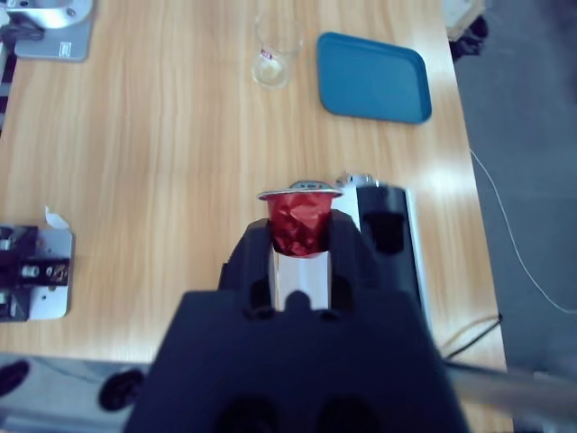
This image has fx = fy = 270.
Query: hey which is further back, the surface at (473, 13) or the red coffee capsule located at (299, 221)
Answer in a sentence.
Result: Given the surface at (473, 13) and the red coffee capsule located at (299, 221), the farther one from the lens is the surface at (473, 13).
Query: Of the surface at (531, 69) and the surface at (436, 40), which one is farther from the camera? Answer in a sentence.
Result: Of the pair the surface at (436, 40) and the surface at (531, 69), the one farther out is the surface at (531, 69).
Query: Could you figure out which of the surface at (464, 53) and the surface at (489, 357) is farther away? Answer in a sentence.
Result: Comparing the surface at (489, 357) and the surface at (464, 53), the more distant object is the surface at (464, 53).
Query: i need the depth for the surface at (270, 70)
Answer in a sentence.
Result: From the lens, the surface at (270, 70) is about 18.5 inches away.
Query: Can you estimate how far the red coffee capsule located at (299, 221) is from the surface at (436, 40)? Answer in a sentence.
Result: distance from the surface at (436, 40) to the red coffee capsule located at (299, 221) is roughly 27.8 inches
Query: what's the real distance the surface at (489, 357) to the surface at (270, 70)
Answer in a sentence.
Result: As the crow flies, the surface at (489, 357) to the surface at (270, 70) is 25.4 inches.
